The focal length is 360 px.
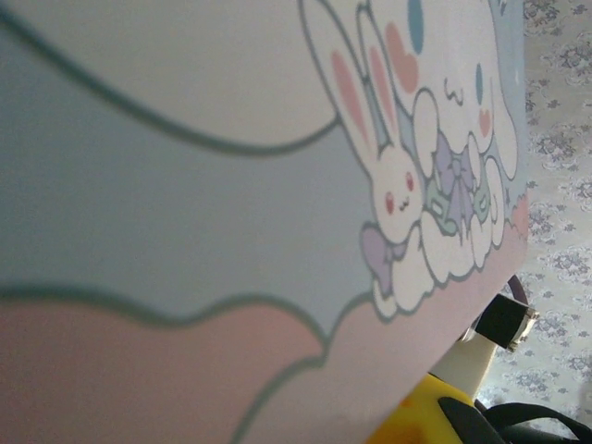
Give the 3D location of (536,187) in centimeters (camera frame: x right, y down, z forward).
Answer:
(35.5, -5.3, 54.0)

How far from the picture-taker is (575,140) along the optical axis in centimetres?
50.7

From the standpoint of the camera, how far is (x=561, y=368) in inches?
23.99

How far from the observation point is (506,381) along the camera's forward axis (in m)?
0.648

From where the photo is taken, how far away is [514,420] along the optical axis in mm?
216

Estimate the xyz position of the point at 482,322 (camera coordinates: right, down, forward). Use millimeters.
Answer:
(88, 48, 175)

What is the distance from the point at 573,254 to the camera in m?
0.551

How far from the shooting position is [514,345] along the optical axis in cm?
17.3

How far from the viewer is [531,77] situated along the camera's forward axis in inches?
19.76

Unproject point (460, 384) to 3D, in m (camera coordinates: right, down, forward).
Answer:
(0.081, 0.082, 0.182)

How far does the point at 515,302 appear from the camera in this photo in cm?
17.2

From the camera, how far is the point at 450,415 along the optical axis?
0.057 m
